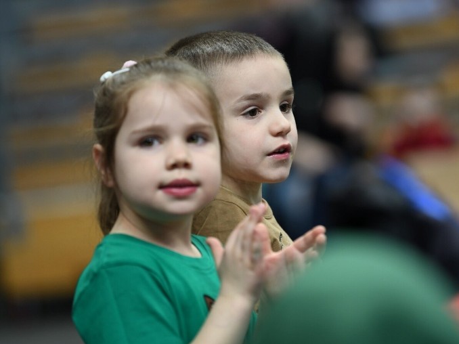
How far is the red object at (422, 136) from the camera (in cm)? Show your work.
Edges: (391, 151), (454, 137)
Actual span ≈ 18.1 cm
Apparent span = √((454 − 391)² + (151 − 137)²) = 65 px
Focal length ≈ 2430 px
Distance from the camera = focal length × actual span / apparent span = 2430 × 18.1 / 65 = 676.7 cm
